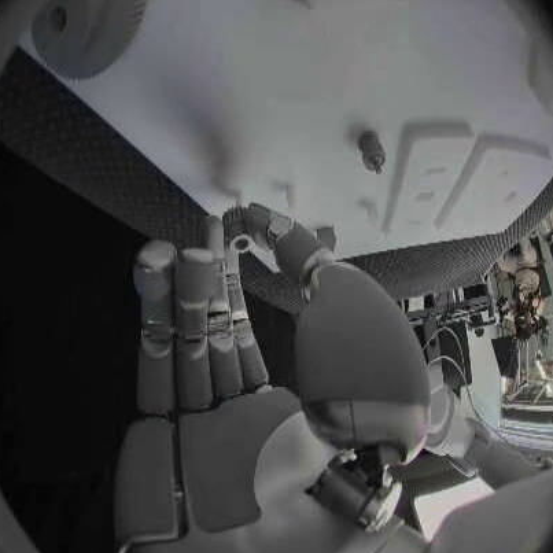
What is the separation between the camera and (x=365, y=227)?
18.5 centimetres

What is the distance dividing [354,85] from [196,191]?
4.82 inches

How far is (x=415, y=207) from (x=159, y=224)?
0.255 m

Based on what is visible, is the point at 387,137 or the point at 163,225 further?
the point at 163,225

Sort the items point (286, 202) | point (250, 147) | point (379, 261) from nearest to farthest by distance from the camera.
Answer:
point (250, 147)
point (286, 202)
point (379, 261)

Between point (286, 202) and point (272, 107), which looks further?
point (286, 202)

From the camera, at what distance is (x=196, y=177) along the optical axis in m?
0.122

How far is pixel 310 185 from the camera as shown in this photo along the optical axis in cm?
13.6

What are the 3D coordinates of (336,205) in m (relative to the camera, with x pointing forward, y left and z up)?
(0.156, -0.054, 0.051)

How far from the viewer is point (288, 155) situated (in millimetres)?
112

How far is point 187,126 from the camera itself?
8.6 centimetres

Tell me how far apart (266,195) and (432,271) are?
0.379 metres

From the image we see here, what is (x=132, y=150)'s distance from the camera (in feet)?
0.297

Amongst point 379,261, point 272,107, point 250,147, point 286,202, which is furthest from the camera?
point 379,261

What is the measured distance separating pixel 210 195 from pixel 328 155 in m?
0.093

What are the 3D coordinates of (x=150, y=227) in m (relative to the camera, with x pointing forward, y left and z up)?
(0.172, 0.137, 0.044)

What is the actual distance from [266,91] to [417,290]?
0.572m

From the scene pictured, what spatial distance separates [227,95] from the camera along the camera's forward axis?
0.075 m

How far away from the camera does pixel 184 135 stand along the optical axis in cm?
9.1

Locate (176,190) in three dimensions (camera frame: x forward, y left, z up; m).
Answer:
(0.131, 0.081, 0.057)

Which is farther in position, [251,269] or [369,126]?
[251,269]

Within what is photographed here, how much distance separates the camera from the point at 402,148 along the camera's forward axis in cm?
9.5

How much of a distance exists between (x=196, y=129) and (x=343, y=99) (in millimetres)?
82
